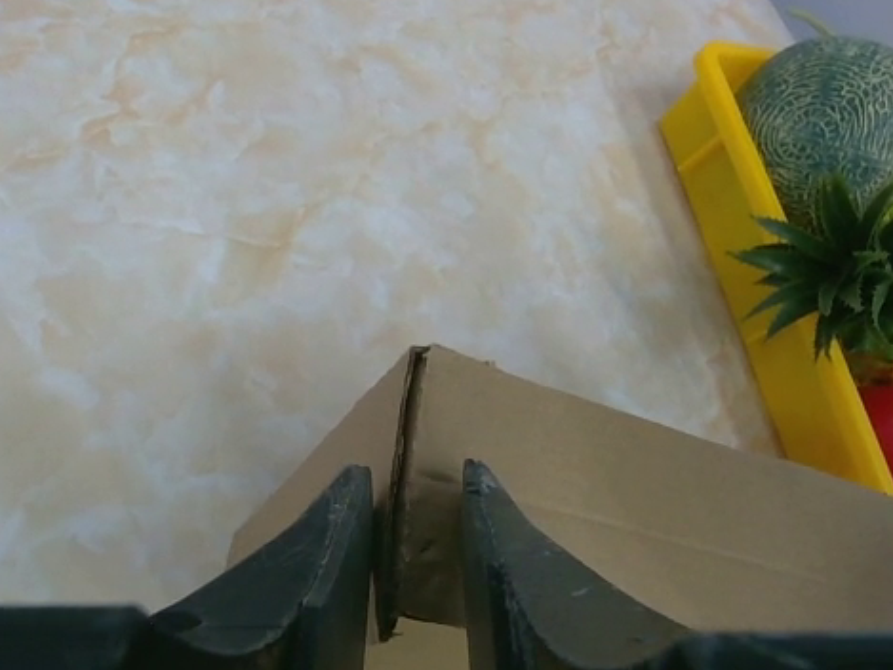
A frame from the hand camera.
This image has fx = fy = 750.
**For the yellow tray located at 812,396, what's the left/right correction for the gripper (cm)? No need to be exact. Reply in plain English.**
The TCP must translate sideways to align with the yellow tray located at 812,396, by 23 cm right.

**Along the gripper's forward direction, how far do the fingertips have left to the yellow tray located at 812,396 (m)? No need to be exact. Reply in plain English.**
The yellow tray located at 812,396 lies ahead of the gripper tips, along the gripper axis, by 0.19 m.

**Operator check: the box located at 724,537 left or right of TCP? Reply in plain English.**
The box located at 724,537 is positioned to the gripper's right.

